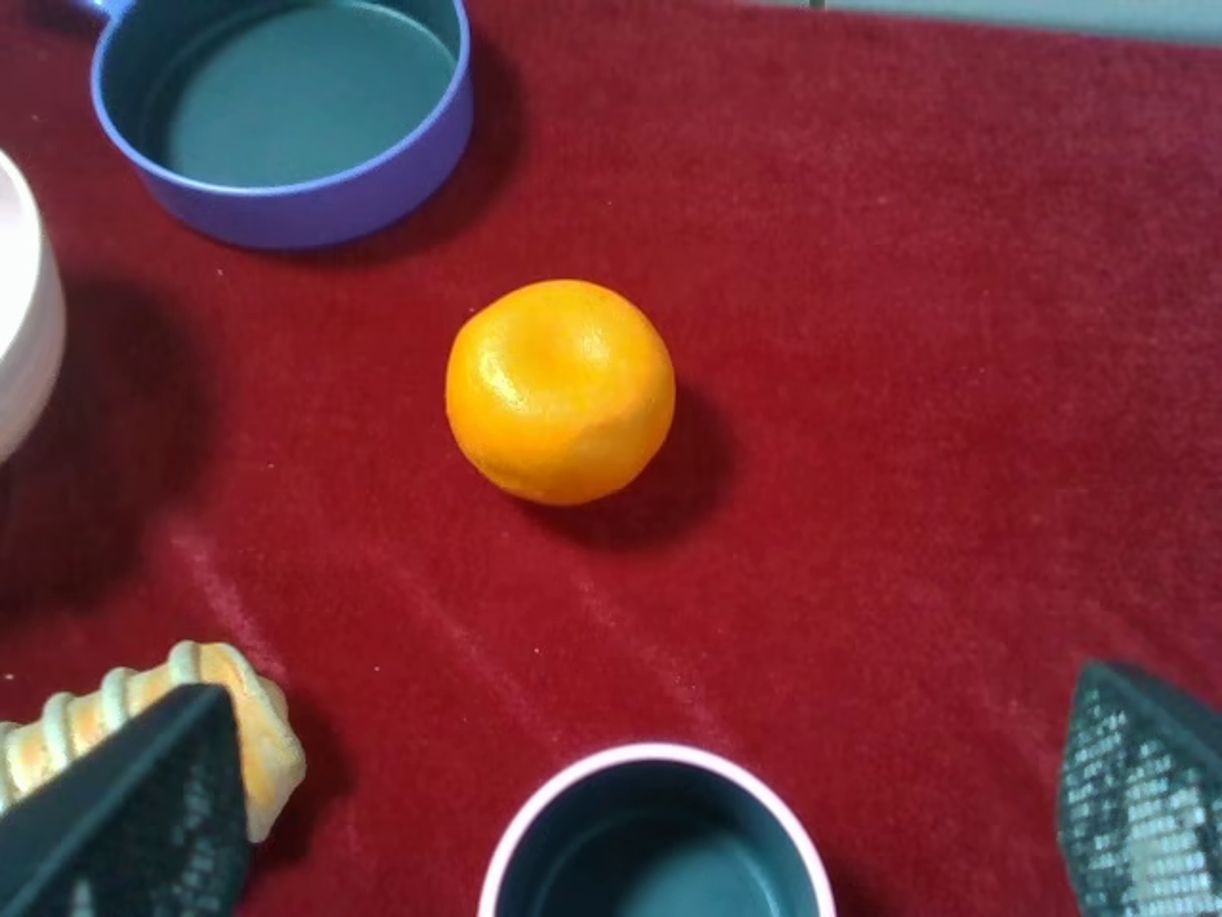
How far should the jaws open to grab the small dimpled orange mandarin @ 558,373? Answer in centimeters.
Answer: approx. 7.2 centimeters
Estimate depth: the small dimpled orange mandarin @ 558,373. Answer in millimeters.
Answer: approx. 352 millimeters
